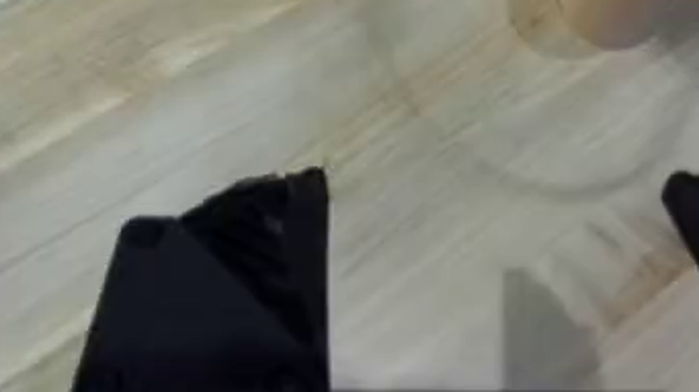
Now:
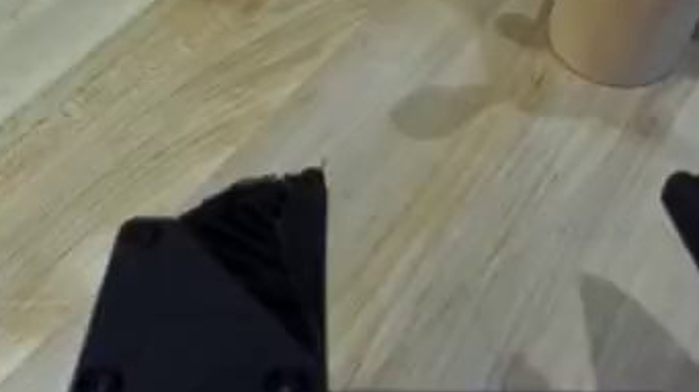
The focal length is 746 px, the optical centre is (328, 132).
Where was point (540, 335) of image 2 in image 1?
[458, 196]
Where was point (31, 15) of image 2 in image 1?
out of view
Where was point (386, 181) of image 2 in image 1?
[394, 60]
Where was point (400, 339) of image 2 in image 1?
[364, 169]
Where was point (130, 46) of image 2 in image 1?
out of view
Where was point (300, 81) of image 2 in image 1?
out of view
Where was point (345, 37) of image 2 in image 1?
out of view
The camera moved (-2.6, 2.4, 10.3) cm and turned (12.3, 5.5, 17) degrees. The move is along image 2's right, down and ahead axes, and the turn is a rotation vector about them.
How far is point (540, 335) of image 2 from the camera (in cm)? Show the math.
Match in image 1: (458, 196)
Lens distortion: small
Corrected for the turn = (458, 196) rotated by (-12.3, -5.5, -17) degrees = (427, 327)
Shift in x = 427 - 540 = -113 px
Pixels from centre = 427 - 328 = 99 px
Depth = (focal length * move right - pixels from centre * move ahead) / shift = (746 * (-2.6) - 99 * 10.3) / (-113) = (-1939.6 - 1019.7) / (-113) = -2959.3 / (-113) = 26.2 cm
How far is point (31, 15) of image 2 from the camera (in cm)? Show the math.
Match in image 1: out of view, so can't triangulate
Depth ≈ 35.7 cm
